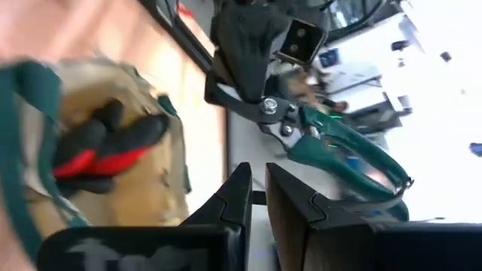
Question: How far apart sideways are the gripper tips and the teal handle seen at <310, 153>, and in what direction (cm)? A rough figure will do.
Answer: Right by 4 centimeters

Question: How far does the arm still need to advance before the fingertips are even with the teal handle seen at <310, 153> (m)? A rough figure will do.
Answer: 0.06 meters

